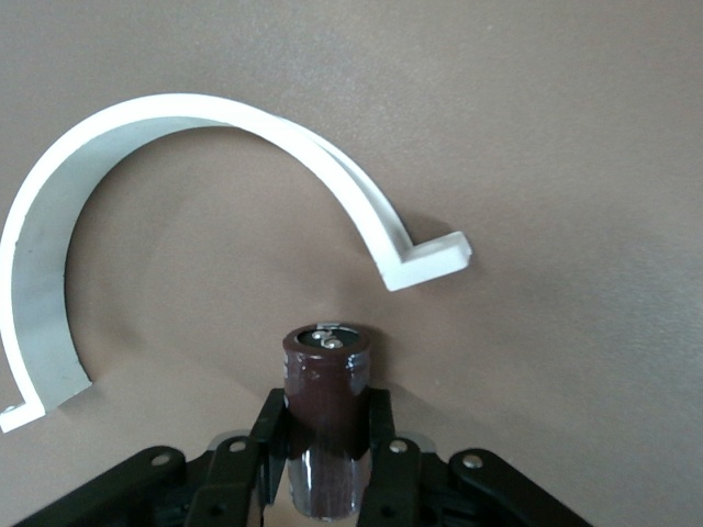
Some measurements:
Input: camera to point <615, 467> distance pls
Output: 156 millimetres.
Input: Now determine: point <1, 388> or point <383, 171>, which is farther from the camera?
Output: Point <1, 388>.
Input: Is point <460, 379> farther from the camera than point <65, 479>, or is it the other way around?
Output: Point <65, 479>.
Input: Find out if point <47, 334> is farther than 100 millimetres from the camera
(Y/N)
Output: Y.
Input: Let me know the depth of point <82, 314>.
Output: 185 millimetres.
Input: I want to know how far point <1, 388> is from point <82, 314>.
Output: 64 millimetres.
